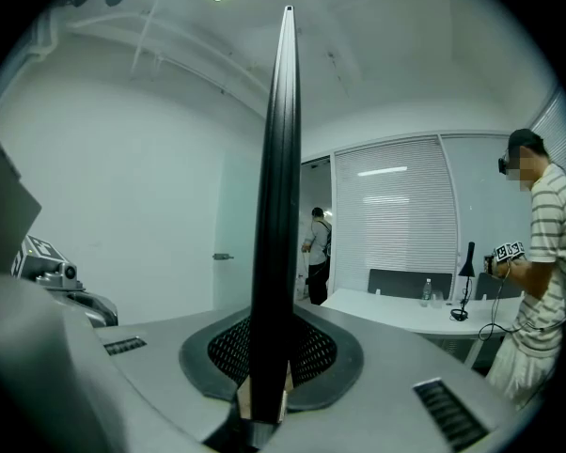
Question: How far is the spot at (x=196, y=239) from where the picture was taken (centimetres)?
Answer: 134.9 cm.

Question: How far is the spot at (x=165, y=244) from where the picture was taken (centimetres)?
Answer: 111.0 cm.

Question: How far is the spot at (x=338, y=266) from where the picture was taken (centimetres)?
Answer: 143.2 cm.

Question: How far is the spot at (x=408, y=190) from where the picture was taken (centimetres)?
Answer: 111.0 cm.

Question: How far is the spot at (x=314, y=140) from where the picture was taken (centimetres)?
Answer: 180.0 cm.

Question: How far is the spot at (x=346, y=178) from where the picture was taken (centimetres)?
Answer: 149.1 cm.

